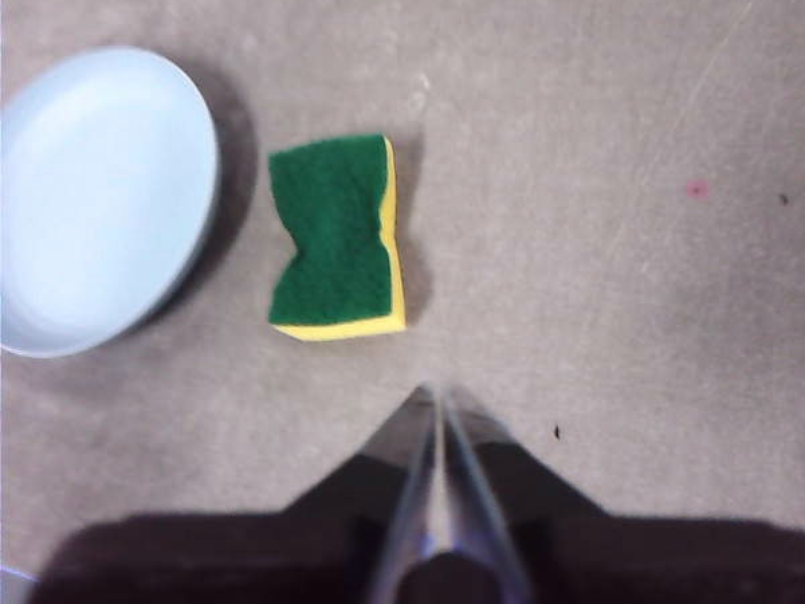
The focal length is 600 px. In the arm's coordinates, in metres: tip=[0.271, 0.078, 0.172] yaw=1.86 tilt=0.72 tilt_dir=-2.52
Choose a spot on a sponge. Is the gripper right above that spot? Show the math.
Sponge: at (338, 289)
Spot straight below the gripper: (530, 437)
Error right in the picture ~ -0.085 m
Error up in the picture ~ 0.067 m
Picture right, in the arm's axes = (cos(yaw), sin(yaw)) = (cos(1.86), sin(1.86)) = (-0.285, 0.958)
Picture up, in the arm's axes = (-sin(yaw), cos(yaw)) = (-0.958, -0.285)
Move = error right * picture right + error up * picture up = -0.085 * (-0.285, 0.958) + 0.067 * (-0.958, -0.285) = (-0.040, -0.101) m
Target = tip + move = (0.271, 0.078) + (-0.040, -0.101) = (0.231, -0.023) m
Length of the move = sqrt((-0.040)**2 + (-0.101)**2) = 0.109 m
Lined up (within 0.02 m)? 0.109 >= 0.02, so no
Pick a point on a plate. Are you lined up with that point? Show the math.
Plate: at (109, 193)
Spot straight below the gripper: (530, 437)
Error right in the picture ~ -0.263 m
Error up in the picture ~ 0.151 m
Picture right, in the arm's axes = (cos(yaw), sin(yaw)) = (cos(1.86), sin(1.86)) = (-0.285, 0.958)
Picture up, in the arm's axes = (-sin(yaw), cos(yaw)) = (-0.958, -0.285)
Move = error right * picture right + error up * picture up = -0.263 * (-0.285, 0.958) + 0.151 * (-0.958, -0.285) = (-0.070, -0.295) m
Target = tip + move = (0.271, 0.078) + (-0.070, -0.295) = (0.201, -0.217) m
Length of the move = sqrt((-0.070)**2 + (-0.295)**2) = 0.303 m
Lined up (within 0.02 m)? 0.303 >= 0.02, so no
